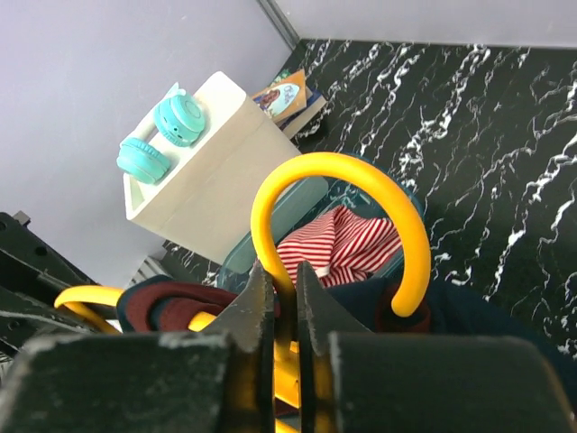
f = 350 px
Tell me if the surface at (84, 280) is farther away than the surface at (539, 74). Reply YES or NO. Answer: NO
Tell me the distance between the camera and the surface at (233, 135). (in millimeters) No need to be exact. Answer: 539
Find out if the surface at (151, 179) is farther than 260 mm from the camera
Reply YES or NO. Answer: YES
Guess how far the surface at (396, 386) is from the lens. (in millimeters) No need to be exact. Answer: 31
